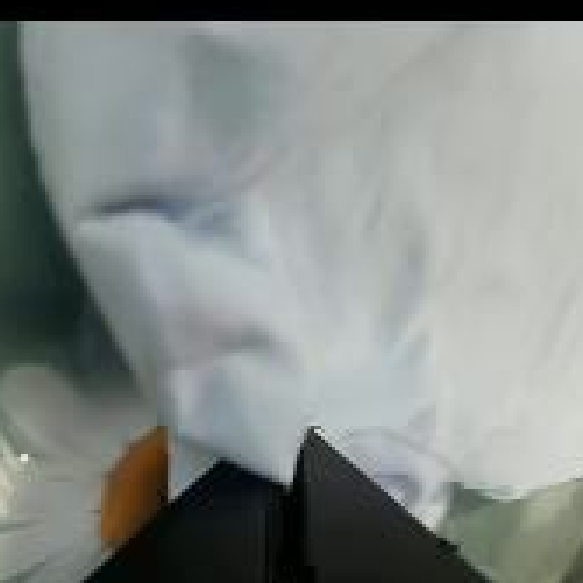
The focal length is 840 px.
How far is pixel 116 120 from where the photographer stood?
143mm

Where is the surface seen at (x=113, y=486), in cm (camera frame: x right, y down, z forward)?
(-3.9, 4.3, 18.2)

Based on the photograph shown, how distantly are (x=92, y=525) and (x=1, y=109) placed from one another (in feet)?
0.313

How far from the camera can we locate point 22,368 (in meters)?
0.152

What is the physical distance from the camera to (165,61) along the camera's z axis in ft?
0.474

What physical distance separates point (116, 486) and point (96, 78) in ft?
0.295

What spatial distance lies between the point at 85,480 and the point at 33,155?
0.073 metres

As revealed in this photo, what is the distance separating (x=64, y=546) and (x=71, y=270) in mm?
66

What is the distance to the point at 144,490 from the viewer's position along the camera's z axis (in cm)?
18.9

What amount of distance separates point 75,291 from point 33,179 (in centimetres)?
2.4

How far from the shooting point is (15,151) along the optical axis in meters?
0.134

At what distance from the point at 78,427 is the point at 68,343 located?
21 millimetres

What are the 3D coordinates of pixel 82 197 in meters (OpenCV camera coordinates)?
(-0.036, -0.016, 0.144)

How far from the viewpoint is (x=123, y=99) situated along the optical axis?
14.2 centimetres

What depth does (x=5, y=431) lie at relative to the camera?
0.509 ft

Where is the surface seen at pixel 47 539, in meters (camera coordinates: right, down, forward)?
(-0.051, 0.052, 0.174)

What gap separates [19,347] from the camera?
0.149m

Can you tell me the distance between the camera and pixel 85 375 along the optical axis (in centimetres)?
16.3
